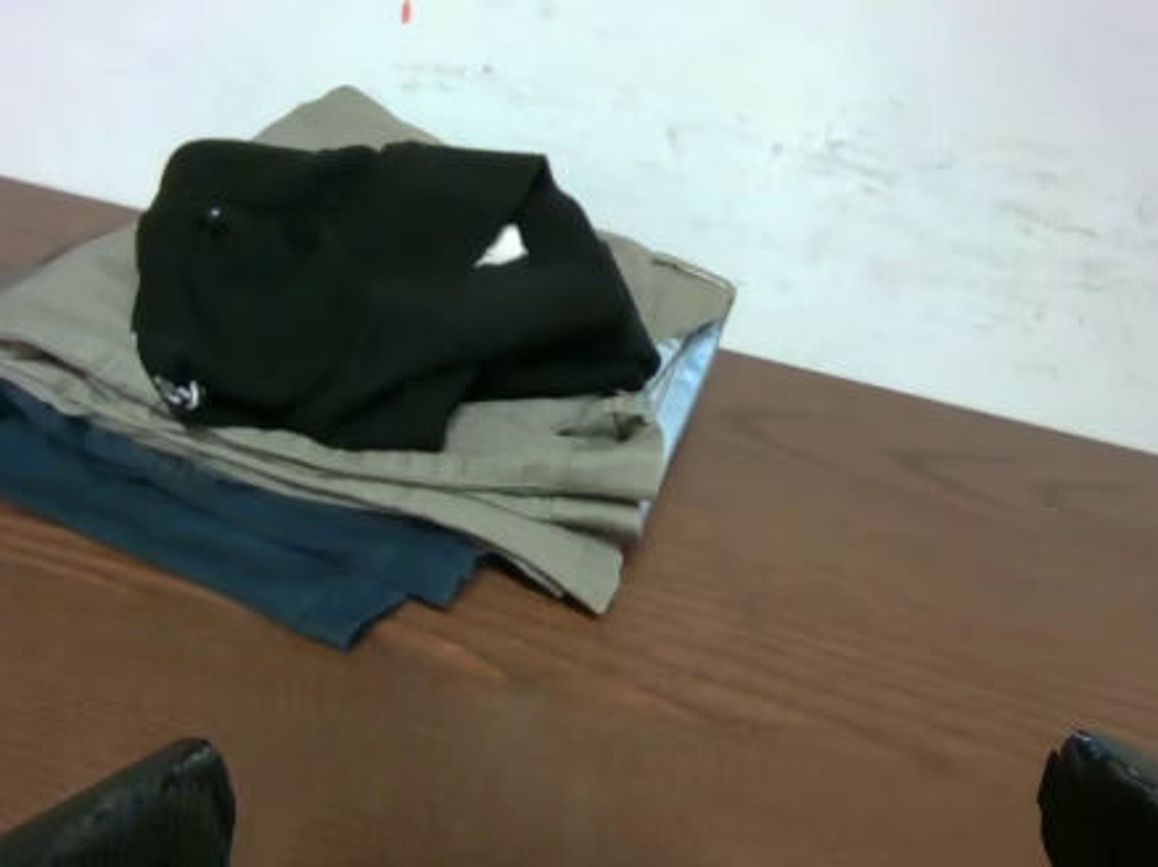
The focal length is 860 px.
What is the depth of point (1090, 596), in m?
0.45
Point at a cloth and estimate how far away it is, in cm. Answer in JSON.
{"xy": [326, 326], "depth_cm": 32.9}
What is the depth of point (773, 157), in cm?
53.9
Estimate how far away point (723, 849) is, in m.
0.28
